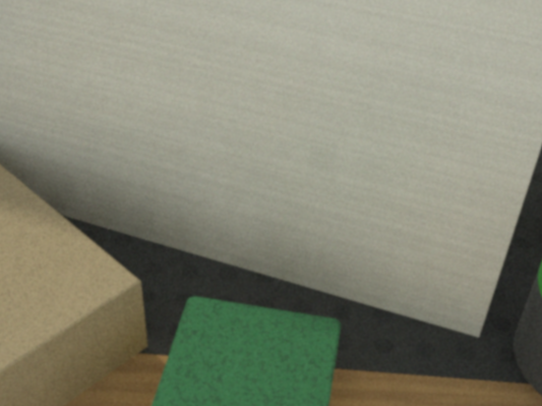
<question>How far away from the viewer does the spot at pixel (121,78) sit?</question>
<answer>Approximately 386 mm.</answer>
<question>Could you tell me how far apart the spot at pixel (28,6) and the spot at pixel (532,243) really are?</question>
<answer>About 302 mm apart.</answer>
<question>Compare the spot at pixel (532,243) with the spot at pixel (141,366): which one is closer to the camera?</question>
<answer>The nearer one is the spot at pixel (141,366).</answer>
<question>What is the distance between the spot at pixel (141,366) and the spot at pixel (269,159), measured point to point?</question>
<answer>Roughly 118 mm.</answer>
